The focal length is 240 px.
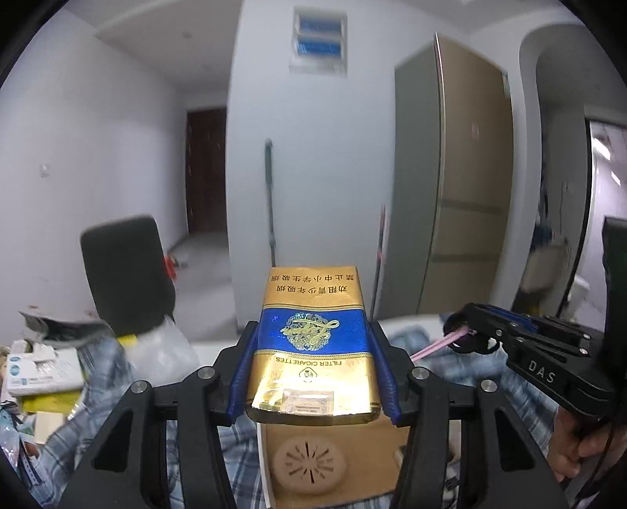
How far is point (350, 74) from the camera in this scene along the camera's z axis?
1051 millimetres

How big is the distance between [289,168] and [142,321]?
1.055 m

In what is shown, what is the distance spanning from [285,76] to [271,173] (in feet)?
1.895

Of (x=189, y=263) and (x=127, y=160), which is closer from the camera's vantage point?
(x=127, y=160)

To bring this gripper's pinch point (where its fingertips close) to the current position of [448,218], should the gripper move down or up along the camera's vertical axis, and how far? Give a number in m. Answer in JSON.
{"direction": "up", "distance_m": 0.234}

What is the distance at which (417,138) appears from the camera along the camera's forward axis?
0.991 metres

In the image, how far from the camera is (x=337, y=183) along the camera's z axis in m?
1.291

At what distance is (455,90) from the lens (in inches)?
27.43

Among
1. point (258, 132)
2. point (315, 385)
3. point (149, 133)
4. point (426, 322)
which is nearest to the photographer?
point (315, 385)

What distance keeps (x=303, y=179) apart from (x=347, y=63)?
774 mm

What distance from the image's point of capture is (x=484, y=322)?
0.499ft

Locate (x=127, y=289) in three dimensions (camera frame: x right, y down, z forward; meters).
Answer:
(-0.742, 0.101, 0.750)

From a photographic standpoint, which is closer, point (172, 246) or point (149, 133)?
point (149, 133)

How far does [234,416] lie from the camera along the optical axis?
2.45 inches

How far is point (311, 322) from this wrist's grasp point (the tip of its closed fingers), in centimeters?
2.5

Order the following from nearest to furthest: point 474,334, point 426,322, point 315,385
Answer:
point 315,385 → point 474,334 → point 426,322

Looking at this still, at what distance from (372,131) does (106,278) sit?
1491 millimetres

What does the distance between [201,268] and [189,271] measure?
6.50 inches

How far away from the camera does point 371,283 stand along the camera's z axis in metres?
1.542

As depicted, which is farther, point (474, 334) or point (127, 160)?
point (127, 160)

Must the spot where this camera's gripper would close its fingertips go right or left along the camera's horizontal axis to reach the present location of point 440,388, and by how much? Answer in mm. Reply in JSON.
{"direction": "right", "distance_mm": 41}

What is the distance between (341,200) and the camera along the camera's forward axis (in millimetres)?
1326

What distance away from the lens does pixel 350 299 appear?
0.119 metres

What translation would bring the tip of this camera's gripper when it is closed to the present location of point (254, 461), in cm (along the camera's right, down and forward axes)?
(-6.9, 20.0, 7.9)

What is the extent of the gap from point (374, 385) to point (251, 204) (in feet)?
4.217

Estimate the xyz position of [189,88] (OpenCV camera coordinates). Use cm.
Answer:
(-191.1, -272.3, 262.1)

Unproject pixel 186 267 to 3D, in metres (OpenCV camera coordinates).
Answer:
(-1.491, 0.038, 2.568)
